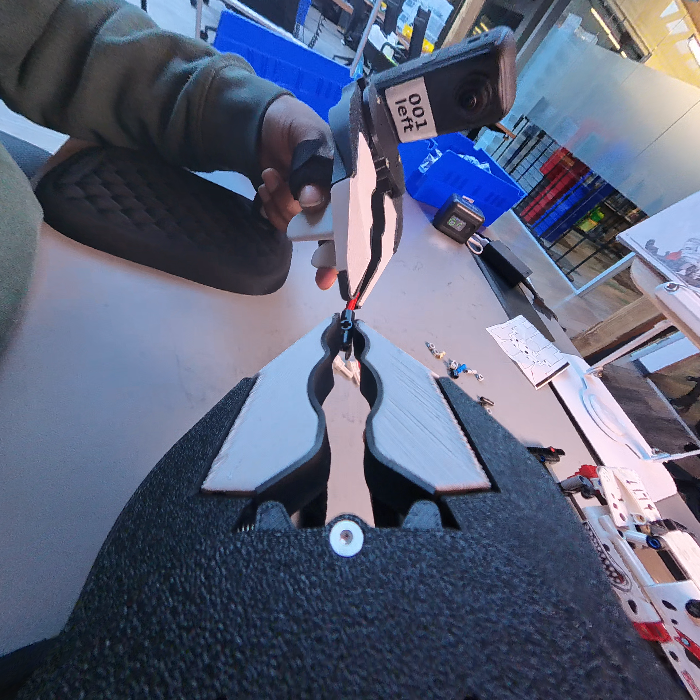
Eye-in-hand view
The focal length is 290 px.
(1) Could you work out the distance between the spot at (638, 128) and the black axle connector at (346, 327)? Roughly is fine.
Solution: 521 cm
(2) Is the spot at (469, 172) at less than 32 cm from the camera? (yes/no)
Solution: No
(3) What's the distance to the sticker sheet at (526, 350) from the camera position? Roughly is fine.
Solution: Maybe 44 cm.
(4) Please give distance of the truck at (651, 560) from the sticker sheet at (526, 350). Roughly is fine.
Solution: roughly 29 cm
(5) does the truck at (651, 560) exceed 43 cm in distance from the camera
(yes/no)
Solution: No
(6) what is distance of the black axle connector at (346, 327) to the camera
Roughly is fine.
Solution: About 14 cm from the camera.
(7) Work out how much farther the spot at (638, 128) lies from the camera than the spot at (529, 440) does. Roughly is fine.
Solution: By about 301 cm.
